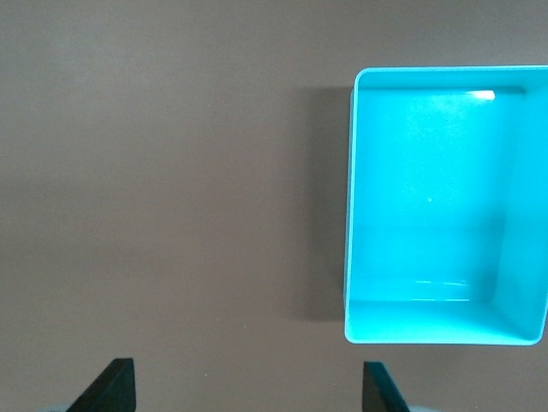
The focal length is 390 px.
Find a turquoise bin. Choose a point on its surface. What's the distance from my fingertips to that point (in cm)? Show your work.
Where the fingertips would meet: at (252, 370), depth ≈ 16.4 cm
Turquoise bin: at (464, 151), depth ≈ 51.2 cm
Forward = object depth - fingertip depth = 51.2 - 16.4 = 34.8 cm
Right of the fingertips ≈ 25.7 cm
Down from the fingertips ≈ -16.1 cm
Straight-line distance = √(forward² + right² + down²) = √(34.8² + 25.7² + (-16.1)²) = 46.2 cm
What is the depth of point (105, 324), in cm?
60.8
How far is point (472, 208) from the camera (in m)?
0.53
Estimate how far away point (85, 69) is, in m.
0.51
